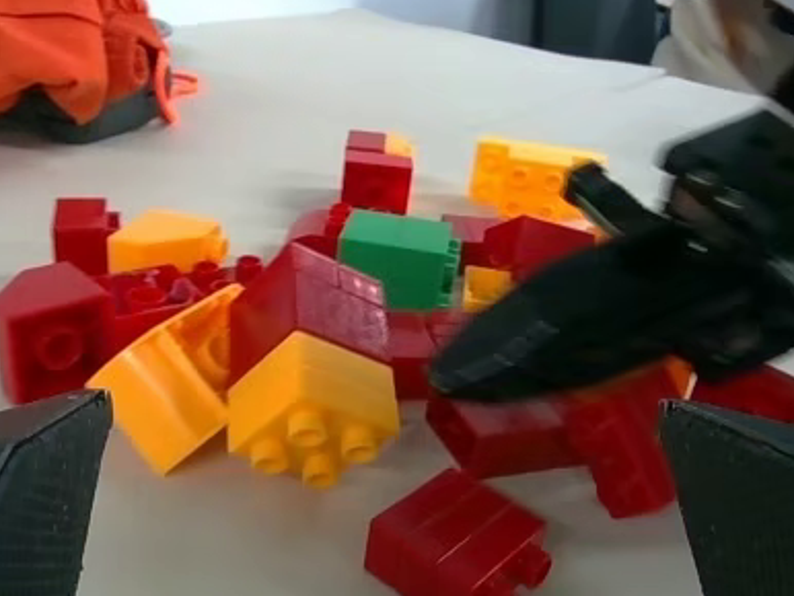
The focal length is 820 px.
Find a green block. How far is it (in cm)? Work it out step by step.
Position in the image: (408, 255)
Endpoints: (337, 252), (455, 270)
Span in pixels = √((455 − 337)² + (270 − 252)²) = 119 px
Physical span ≈ 4.4 cm
Distance from the camera = focal length × physical span / span in pixels = 820 × 4.4 / 119 = 30.3 cm
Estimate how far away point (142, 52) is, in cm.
46.2
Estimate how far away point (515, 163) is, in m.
0.399
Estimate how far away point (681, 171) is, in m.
0.194
